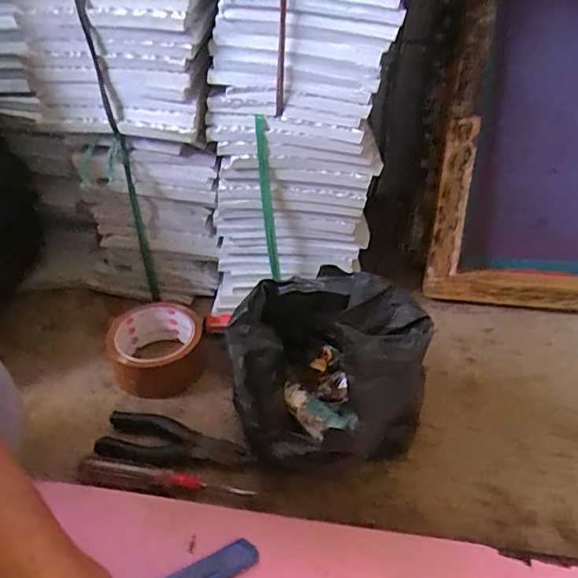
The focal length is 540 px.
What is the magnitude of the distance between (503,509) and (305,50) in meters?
0.433

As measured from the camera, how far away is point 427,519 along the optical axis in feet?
1.495

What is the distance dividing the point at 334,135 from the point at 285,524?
346 millimetres

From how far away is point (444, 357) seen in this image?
23.37 inches

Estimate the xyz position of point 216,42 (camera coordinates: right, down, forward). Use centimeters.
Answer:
(-6.4, -21.5, 47.1)

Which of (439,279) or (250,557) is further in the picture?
(439,279)

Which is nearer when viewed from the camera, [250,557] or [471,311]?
[250,557]

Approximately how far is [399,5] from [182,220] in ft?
0.983

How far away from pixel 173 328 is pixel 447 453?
1.027ft

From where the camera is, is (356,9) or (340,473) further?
(340,473)

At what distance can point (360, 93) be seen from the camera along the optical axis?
488mm

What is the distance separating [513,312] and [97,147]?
0.495 m

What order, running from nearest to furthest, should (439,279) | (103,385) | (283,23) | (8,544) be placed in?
(8,544), (283,23), (103,385), (439,279)

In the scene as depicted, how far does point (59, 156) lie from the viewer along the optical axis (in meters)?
0.619

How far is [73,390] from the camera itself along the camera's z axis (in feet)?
1.830

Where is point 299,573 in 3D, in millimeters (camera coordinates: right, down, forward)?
(8, 213, 403)

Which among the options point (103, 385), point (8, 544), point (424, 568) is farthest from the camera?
point (103, 385)

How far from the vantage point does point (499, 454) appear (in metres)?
0.505

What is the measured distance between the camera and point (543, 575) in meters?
0.400

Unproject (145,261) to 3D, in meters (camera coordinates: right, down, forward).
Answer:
(-0.169, -0.033, 0.633)

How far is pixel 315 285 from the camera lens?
1.598 ft

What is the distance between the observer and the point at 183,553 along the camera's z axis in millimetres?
415

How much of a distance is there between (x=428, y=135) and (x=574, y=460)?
1.219 feet
